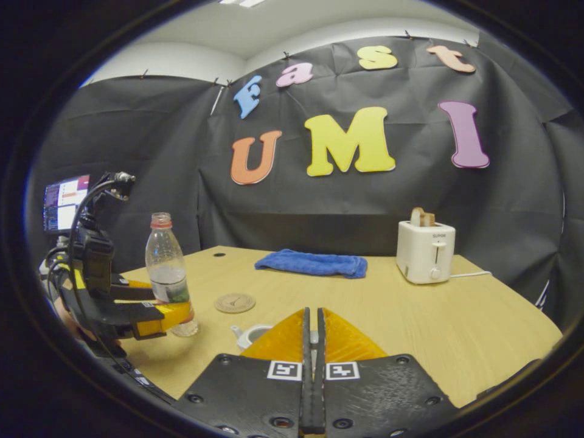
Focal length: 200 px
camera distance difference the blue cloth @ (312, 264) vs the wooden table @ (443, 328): 396 mm
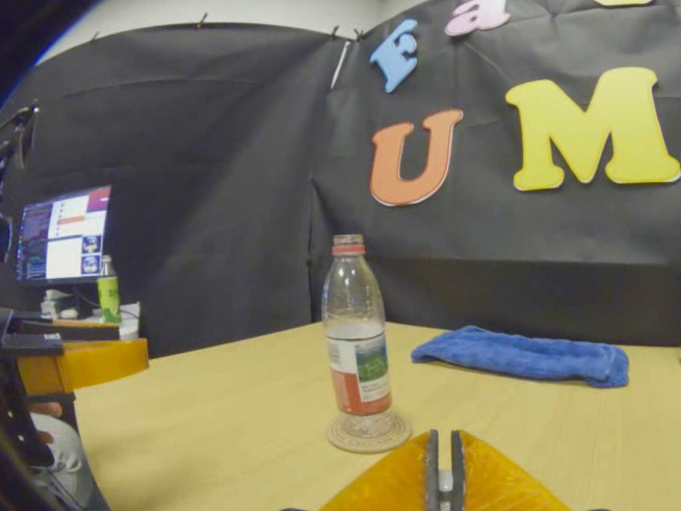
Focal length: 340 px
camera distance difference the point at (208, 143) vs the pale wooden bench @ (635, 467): 992 mm
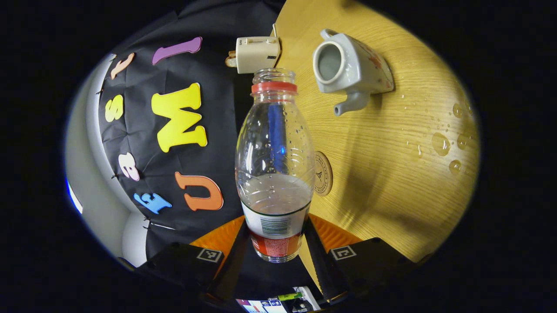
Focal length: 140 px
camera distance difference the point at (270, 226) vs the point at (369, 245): 33 mm
